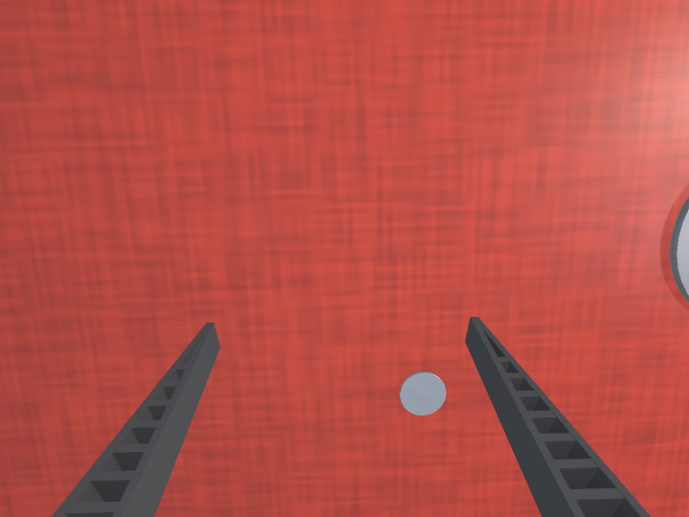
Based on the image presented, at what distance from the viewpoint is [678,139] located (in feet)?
0.56

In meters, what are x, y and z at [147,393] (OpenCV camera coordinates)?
(-0.105, 0.072, 0.185)

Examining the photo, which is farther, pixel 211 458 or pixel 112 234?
pixel 211 458

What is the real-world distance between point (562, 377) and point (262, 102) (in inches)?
8.39

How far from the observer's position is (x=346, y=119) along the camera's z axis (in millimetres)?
165

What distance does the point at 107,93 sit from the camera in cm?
16.0

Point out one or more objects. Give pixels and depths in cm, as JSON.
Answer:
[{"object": "coin", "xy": [422, 393], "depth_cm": 18.8}]

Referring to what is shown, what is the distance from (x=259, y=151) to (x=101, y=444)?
0.18 m

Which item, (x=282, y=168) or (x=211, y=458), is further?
(x=211, y=458)

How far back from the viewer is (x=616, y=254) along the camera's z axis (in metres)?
0.18

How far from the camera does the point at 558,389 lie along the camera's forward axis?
0.632 ft

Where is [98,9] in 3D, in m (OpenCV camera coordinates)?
(-0.110, -0.111, 0.154)

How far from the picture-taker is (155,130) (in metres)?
0.16

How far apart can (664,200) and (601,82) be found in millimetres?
69

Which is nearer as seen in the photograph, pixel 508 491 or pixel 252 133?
pixel 252 133

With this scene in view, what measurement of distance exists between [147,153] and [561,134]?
0.20 meters

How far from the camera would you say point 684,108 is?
0.17 m

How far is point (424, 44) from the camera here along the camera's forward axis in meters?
0.16
